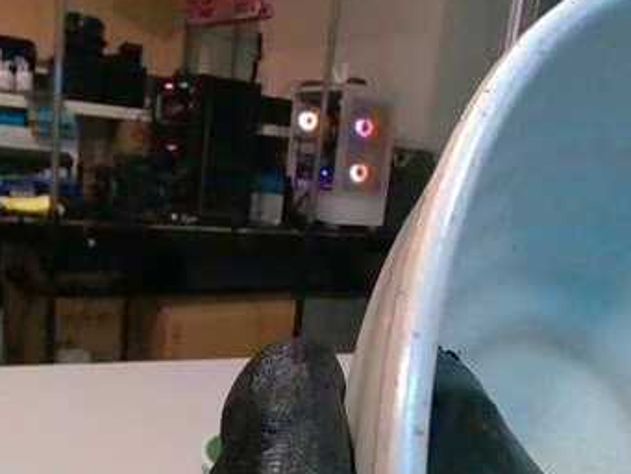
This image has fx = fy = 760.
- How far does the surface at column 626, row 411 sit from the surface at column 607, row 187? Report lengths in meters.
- approximately 0.05 meters
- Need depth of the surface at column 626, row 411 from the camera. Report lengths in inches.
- approximately 6 inches
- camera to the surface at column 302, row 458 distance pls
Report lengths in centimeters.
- approximately 6 centimeters
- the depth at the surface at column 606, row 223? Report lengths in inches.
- approximately 5 inches
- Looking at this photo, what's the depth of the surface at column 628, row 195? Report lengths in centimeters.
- approximately 14 centimeters
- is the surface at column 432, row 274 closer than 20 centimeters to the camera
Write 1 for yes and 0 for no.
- 1
